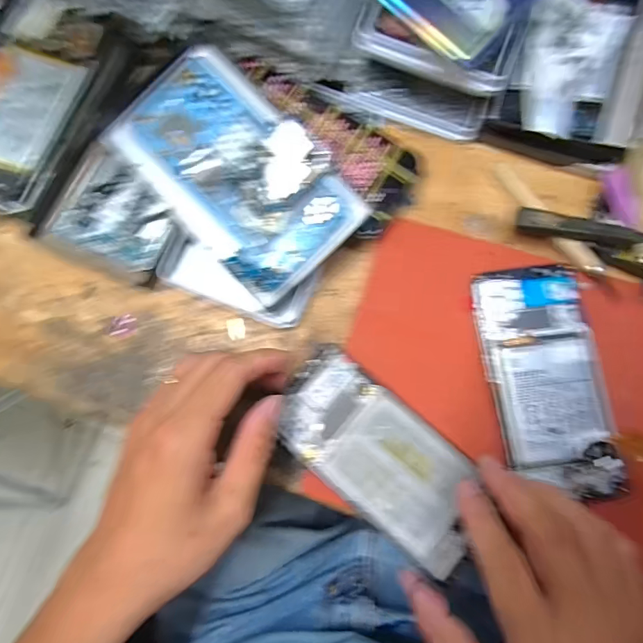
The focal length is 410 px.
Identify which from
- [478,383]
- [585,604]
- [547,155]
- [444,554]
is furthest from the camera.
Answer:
[547,155]

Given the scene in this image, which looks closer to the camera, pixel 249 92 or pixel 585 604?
pixel 585 604

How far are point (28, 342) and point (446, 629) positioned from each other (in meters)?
0.32

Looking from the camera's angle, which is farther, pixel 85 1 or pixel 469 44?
pixel 85 1

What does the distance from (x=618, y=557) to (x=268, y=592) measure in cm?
29.0

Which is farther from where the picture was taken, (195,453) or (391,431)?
(391,431)

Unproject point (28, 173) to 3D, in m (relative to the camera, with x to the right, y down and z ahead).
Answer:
(-0.205, -0.103, 0.290)

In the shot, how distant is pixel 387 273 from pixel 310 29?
161 mm

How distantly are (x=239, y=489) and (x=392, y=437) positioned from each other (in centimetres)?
10.4

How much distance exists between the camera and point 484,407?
27.7 centimetres

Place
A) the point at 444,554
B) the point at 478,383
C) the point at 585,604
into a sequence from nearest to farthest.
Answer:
the point at 585,604 → the point at 444,554 → the point at 478,383

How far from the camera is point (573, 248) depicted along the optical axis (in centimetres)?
29.1

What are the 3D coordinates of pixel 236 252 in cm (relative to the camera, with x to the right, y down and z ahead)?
(-5.8, -4.7, 28.4)

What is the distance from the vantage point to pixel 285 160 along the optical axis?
27.4cm

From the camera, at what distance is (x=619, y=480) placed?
261 millimetres

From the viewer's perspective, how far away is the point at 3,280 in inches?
11.95

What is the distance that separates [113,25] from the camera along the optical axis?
313 mm

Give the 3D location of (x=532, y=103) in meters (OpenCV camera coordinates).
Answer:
(0.145, -0.150, 0.286)

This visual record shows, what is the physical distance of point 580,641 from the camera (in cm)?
18.3

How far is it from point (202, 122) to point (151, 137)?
37 mm

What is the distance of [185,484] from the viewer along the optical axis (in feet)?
0.65

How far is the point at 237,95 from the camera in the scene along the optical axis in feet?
0.94
